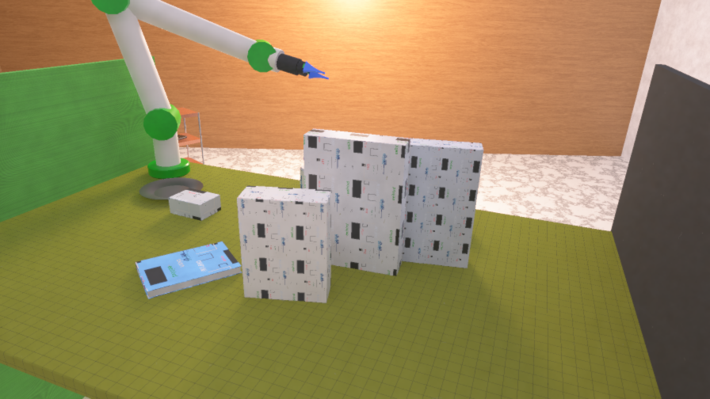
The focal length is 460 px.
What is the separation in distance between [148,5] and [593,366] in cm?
144.5

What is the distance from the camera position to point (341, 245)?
1021 mm

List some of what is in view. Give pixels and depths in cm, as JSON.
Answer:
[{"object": "box", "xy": [195, 203], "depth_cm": 122.8}, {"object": "book", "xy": [186, 269], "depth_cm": 98.3}, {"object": "plate", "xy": [169, 188], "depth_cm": 144.1}]

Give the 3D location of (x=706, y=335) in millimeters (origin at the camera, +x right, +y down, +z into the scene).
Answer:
(454, 175, 599)

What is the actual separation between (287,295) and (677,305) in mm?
661

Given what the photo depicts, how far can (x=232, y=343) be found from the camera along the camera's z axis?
2.619 feet

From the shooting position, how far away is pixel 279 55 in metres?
1.588

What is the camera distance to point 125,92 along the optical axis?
1507 mm

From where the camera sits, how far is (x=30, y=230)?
3.816ft

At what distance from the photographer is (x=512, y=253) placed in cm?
112.0

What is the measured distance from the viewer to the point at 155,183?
1451 mm

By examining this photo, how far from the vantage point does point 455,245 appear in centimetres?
103.4

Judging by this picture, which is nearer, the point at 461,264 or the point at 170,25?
the point at 461,264

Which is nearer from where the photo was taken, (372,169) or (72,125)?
(372,169)

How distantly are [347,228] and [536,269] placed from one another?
44.4 cm

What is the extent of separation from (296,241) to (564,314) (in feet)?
1.763

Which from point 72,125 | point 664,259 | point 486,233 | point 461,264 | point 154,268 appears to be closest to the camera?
point 664,259

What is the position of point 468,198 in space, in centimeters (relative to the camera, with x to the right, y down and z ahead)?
(24.2, -0.3, 98.7)
